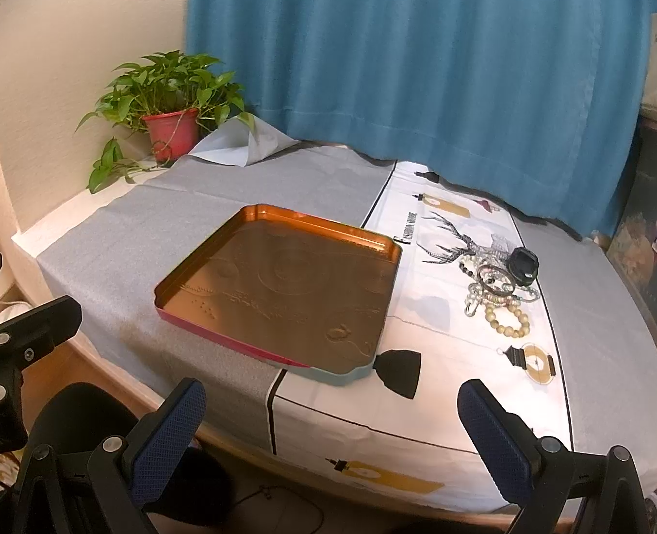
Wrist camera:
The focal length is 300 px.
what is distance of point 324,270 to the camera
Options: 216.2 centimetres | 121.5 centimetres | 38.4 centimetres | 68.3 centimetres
38.4 centimetres
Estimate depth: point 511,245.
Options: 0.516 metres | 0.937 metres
0.516 metres
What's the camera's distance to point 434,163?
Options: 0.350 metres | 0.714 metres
0.714 metres
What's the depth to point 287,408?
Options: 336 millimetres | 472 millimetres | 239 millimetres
239 millimetres
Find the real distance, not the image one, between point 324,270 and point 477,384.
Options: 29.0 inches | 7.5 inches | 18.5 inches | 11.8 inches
11.8 inches
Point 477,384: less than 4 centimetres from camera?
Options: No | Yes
No
